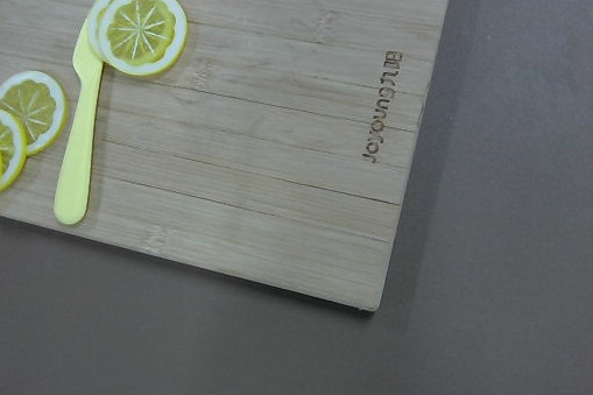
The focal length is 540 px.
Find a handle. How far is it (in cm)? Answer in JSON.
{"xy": [72, 188], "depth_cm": 34.8}
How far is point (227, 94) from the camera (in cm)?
34.4
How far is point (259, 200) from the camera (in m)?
0.331
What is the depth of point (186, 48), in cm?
35.4
